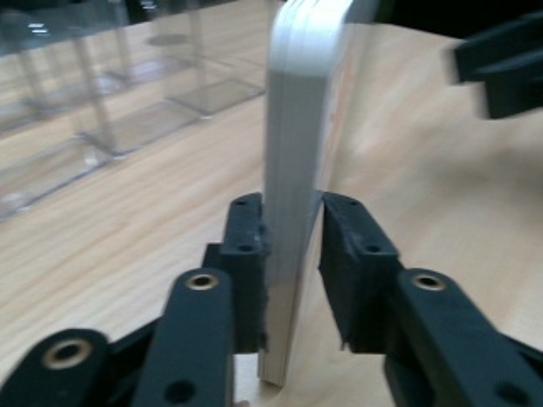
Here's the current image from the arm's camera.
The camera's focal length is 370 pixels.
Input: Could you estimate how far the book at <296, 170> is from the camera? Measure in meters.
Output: 0.073 m
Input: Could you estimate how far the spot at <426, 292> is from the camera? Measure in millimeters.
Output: 66 mm
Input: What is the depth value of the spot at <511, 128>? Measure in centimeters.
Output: 29.9 cm
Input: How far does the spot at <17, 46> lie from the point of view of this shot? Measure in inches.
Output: 9.9 in
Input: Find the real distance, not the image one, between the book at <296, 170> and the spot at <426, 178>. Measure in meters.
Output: 0.197 m
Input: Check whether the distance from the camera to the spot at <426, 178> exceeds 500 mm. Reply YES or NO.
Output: NO
